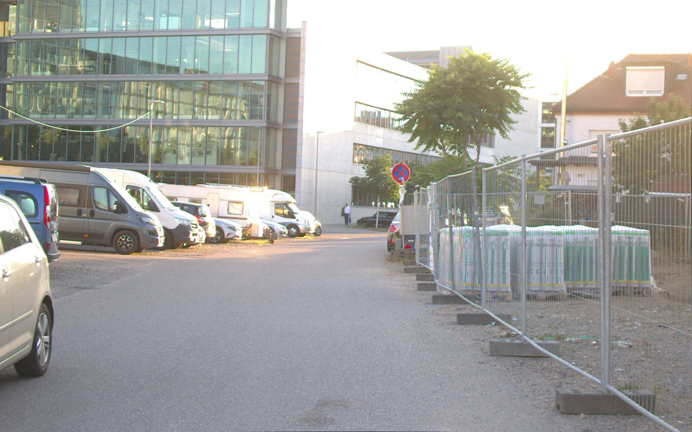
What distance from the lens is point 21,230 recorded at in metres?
9.77

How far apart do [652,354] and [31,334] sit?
6524 mm

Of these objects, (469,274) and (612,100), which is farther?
(612,100)

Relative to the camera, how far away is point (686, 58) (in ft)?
189

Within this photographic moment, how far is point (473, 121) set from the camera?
36.8 meters

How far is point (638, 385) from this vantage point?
34.2 ft

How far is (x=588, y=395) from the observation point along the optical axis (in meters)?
9.89

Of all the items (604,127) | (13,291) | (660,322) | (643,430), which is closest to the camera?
(643,430)

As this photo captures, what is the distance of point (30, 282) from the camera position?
31.5 feet

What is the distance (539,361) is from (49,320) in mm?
4811

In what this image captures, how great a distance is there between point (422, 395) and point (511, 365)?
2233 millimetres

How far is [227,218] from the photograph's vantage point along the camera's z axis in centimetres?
5089

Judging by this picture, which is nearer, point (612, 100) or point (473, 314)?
point (473, 314)

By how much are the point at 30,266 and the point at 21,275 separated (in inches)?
17.7

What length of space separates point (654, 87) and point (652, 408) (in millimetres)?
49006

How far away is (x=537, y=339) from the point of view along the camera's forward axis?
1401 centimetres

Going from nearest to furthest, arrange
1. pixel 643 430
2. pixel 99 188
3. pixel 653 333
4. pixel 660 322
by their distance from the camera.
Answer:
1. pixel 643 430
2. pixel 653 333
3. pixel 660 322
4. pixel 99 188

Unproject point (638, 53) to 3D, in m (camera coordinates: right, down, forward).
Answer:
(15.97, -8.53, 66.93)

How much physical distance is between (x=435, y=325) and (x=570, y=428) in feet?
23.9

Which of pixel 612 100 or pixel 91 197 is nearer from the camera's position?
pixel 91 197

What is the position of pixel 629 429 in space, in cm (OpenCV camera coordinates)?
(195, 148, 844)

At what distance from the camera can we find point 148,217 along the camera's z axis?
36584 millimetres

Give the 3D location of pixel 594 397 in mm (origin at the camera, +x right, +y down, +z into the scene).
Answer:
(1797, 1325, 8831)
